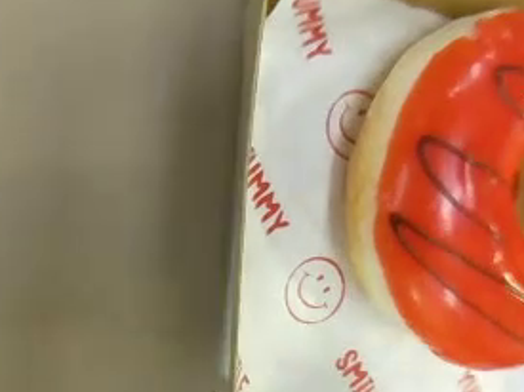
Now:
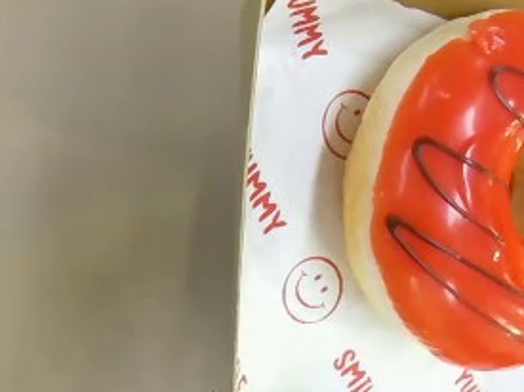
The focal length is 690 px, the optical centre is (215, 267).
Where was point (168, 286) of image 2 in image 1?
[102, 235]
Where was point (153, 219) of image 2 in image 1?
[66, 122]
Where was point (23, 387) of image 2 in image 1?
out of view
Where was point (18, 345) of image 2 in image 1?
out of view
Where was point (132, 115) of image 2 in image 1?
out of view
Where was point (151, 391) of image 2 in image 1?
out of view
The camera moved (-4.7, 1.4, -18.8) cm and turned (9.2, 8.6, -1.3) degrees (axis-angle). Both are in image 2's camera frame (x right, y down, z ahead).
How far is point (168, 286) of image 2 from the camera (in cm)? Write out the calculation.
Match in image 1: (102, 235)
Lens distortion: small
Corrected for the turn = (102, 235) rotated by (-9.2, -8.6, 1.3) degrees = (-9, 343)
Shift in x = -9 - 168 = -177 px
Pixels from centre = -9 - 215 = -224 px
Depth = (focal length * move right - pixels from centre * move ahead) / shift = (690 * (-4.7) - (-224) * (-18.8)) / (-177) = (-3243 - 4211.2) / (-177) = -7454.2 / (-177) = 42.1 cm
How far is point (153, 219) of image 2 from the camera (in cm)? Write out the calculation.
Match in image 1: (66, 122)
Lens distortion: small
Corrected for the turn = (66, 122) rotated by (-9.2, -8.6, 1.3) degrees = (-40, 227)
Shift in x = -40 - 153 = -193 px
Pixels from centre = -40 - 215 = -255 px
Depth = (focal length * move right - pixels from centre * move ahead) / shift = (690 * (-4.7) - (-255) * (-18.8)) / (-193) = (-3243 - 4794) / (-193) = -8037 / (-193) = 41.6 cm
